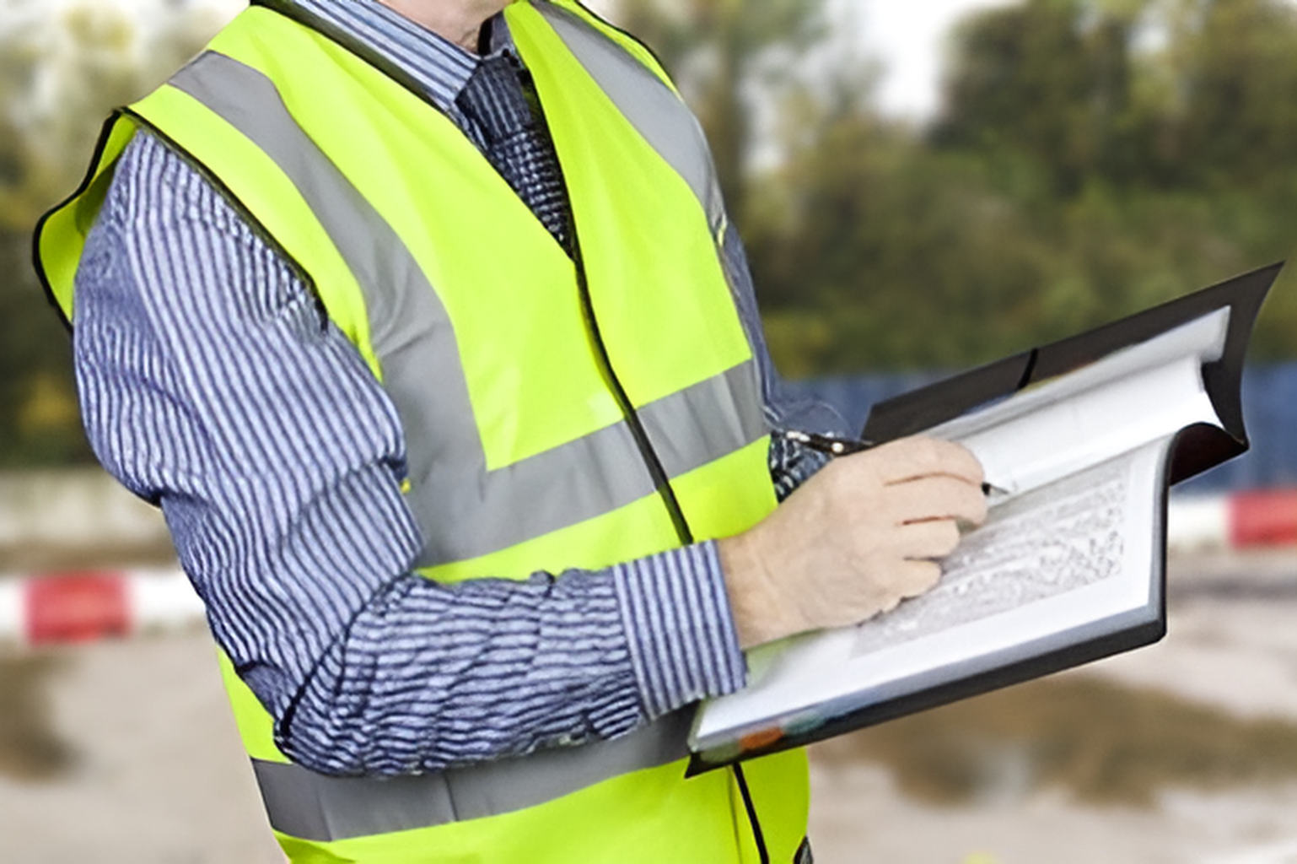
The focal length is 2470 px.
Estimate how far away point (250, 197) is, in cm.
135.2
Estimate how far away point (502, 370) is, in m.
1.43
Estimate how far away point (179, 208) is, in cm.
133.9
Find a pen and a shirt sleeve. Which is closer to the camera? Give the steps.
Pen: pixel (851, 448), depth ≈ 160.7 cm
Shirt sleeve: pixel (339, 516), depth ≈ 132.2 cm
Depths: 132.2 < 160.7
Closer: shirt sleeve
